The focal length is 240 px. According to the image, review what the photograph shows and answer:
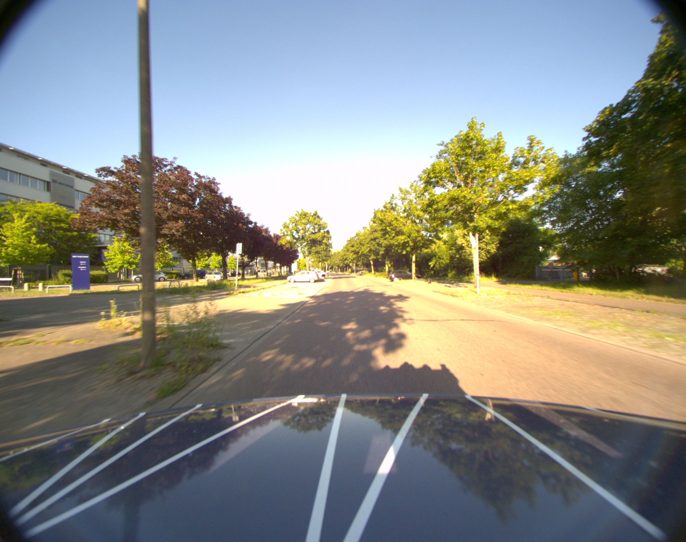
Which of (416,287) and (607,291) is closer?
(607,291)

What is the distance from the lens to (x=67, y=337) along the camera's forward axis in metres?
5.88

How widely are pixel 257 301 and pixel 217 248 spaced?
23555 mm

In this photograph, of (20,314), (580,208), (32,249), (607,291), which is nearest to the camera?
(20,314)

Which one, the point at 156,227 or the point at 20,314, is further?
the point at 156,227

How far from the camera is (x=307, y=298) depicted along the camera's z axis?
14329 millimetres

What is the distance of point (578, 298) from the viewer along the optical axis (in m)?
11.9

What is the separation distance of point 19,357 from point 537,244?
39922 mm

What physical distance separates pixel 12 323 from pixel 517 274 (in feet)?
115

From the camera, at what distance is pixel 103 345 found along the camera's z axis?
207 inches

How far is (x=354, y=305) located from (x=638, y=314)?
987 centimetres

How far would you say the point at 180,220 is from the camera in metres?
20.6

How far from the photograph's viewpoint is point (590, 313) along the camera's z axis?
8.72 meters

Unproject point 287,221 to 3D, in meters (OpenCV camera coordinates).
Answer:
(-7.86, -7.12, 33.24)

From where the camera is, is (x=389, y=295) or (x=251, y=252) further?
(x=251, y=252)

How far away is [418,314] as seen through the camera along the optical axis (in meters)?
8.84

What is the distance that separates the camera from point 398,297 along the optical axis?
14.7 metres

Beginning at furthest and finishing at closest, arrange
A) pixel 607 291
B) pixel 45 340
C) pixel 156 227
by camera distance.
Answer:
pixel 156 227 > pixel 607 291 > pixel 45 340

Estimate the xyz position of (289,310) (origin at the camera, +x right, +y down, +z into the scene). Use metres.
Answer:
(-2.37, 1.59, 10.40)

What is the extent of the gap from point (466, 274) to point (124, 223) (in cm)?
3459

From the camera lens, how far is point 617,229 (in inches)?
550

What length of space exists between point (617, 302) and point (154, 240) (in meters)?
29.4

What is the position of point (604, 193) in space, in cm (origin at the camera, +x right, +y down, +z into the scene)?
(1724, -531, 1598)
